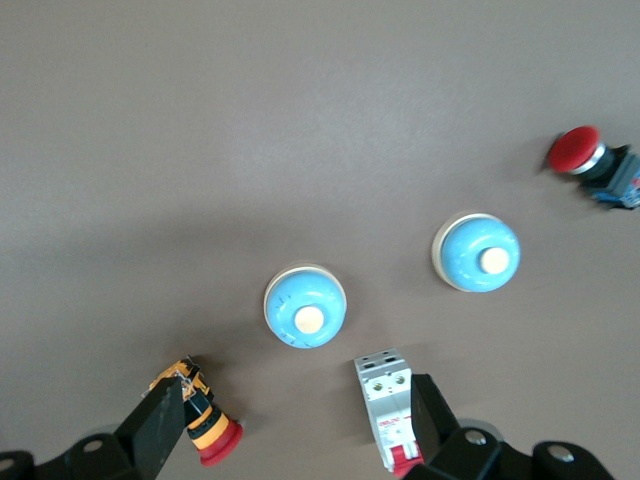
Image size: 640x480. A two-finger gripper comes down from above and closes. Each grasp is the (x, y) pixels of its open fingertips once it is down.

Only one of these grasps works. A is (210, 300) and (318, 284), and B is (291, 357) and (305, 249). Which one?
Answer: B

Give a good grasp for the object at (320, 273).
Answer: [[252, 315], [357, 293]]

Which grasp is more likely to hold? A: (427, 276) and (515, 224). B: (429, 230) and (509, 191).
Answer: A

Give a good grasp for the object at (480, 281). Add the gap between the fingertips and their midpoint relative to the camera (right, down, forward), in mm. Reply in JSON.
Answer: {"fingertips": [[451, 300], [490, 202]], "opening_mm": 84, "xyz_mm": [119, 8, 308]}

